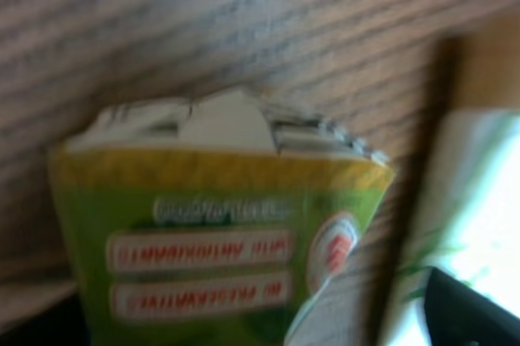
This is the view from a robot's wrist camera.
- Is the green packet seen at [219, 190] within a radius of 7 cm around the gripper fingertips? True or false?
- True.
